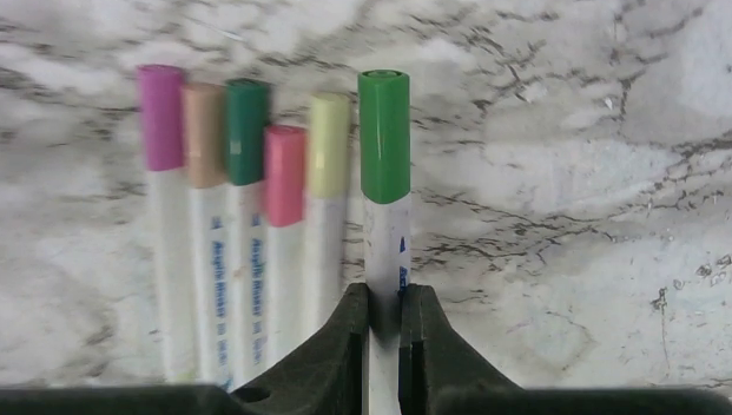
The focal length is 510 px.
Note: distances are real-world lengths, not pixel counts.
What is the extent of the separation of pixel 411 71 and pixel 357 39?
1.8cm

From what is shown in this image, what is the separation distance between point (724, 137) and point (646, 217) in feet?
0.106

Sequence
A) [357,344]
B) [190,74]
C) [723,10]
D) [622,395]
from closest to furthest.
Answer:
[622,395] < [357,344] < [723,10] < [190,74]

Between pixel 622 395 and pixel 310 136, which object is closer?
pixel 622 395

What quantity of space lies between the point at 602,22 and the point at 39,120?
0.177 metres

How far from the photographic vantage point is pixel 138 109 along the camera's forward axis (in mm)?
170

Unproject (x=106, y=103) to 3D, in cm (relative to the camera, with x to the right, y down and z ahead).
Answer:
(-8.2, -3.3, 17.1)

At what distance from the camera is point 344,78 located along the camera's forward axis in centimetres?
15.5

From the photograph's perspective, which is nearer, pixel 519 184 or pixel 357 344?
pixel 357 344

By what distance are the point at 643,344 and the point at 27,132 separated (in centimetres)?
22.6

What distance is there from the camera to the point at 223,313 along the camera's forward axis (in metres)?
0.189

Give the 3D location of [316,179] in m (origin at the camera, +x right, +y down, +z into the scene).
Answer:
(-0.015, -0.008, 0.159)

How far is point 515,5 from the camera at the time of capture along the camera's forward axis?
0.138 meters

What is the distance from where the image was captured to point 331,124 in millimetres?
154

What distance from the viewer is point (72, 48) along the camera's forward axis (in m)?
0.165

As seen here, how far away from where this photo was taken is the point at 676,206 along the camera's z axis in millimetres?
153

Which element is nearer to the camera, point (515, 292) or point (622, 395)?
point (622, 395)

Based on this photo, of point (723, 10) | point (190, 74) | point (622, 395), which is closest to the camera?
point (622, 395)

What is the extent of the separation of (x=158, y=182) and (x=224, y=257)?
0.106 feet

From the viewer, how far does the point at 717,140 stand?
0.469 ft

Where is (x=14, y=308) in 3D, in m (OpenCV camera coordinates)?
(-0.141, 0.041, 0.217)

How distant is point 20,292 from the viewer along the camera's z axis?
213 millimetres

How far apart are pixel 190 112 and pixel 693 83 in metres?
0.146
